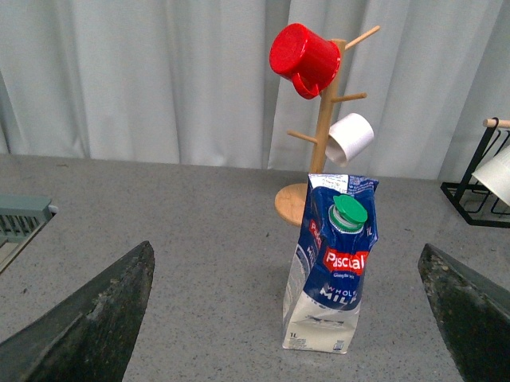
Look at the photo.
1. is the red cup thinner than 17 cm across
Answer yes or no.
Yes.
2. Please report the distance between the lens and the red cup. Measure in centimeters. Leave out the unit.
39.2
